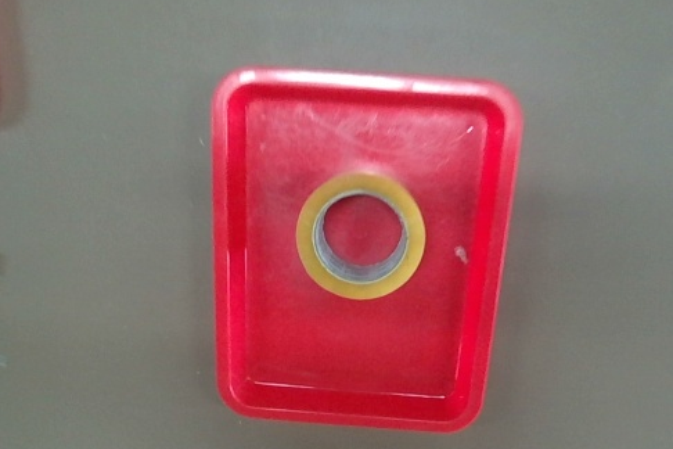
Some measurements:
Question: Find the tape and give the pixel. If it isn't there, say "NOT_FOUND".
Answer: [360, 236]

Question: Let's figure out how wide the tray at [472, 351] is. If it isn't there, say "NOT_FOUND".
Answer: 10 inches.

